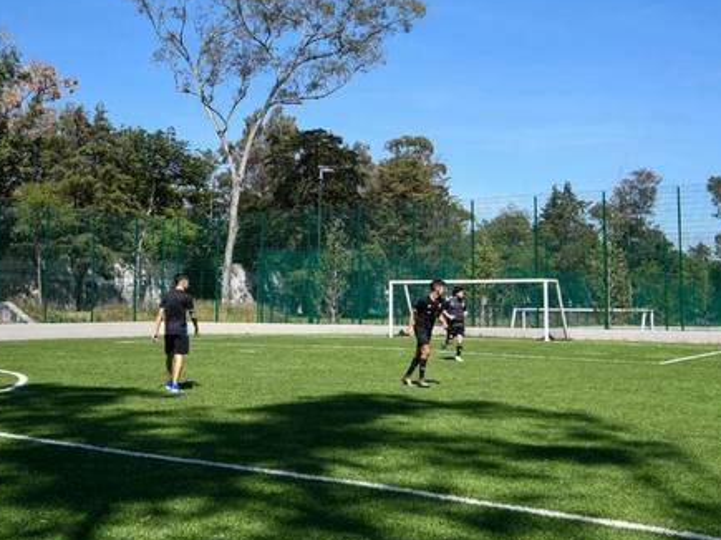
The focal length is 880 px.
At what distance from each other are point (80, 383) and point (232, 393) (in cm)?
316

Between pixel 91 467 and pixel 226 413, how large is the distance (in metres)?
3.73

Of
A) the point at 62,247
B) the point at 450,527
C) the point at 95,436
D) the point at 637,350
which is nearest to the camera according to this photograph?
the point at 450,527

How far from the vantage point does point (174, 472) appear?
7.64 meters

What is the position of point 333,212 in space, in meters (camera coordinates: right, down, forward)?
(-1.18, -2.51, 38.31)

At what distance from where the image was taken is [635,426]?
1065cm

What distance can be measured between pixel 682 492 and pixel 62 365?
14870 mm

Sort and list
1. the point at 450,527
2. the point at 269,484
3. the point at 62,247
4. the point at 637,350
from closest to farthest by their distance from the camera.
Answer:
the point at 450,527 < the point at 269,484 < the point at 637,350 < the point at 62,247

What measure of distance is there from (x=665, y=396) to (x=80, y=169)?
4662 centimetres

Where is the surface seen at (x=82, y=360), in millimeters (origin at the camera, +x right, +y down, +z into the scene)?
(-6583, 2135, 20487)

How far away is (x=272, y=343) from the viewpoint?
28445 mm

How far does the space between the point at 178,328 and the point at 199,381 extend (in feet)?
7.55

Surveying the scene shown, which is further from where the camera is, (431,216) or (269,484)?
(431,216)

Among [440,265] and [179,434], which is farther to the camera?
[440,265]

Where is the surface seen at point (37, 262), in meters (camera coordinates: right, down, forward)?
(-12.03, -0.27, 32.07)

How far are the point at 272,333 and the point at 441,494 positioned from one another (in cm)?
2926

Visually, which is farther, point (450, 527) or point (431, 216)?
point (431, 216)

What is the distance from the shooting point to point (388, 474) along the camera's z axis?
7750 millimetres

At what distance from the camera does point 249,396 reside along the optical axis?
527 inches

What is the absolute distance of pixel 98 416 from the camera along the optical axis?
36.5 feet

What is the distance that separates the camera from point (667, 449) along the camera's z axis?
359 inches

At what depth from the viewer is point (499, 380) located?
16.4 m

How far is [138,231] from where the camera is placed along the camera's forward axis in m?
35.4
